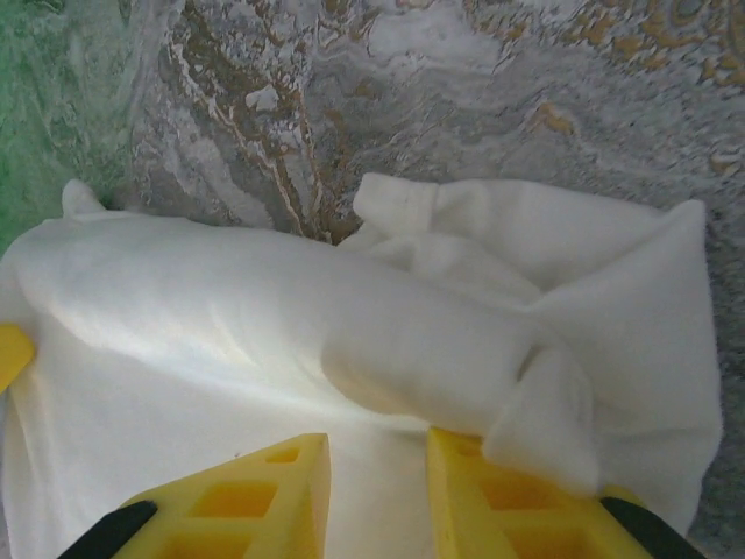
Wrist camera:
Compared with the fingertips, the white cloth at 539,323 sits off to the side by 0.03 m to the right.
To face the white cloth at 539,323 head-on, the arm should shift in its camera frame up.
